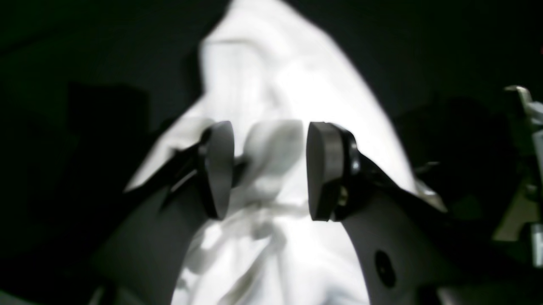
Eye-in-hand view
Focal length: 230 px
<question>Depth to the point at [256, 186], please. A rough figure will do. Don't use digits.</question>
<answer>One hundred fifty-five millimetres</answer>
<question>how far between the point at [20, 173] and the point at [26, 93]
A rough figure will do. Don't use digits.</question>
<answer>Forty-six millimetres</answer>
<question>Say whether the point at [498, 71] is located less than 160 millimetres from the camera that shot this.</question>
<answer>No</answer>
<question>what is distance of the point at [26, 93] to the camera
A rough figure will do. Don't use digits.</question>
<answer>One hundred thirty millimetres</answer>
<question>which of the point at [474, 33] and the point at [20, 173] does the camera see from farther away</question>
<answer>The point at [474, 33]</answer>
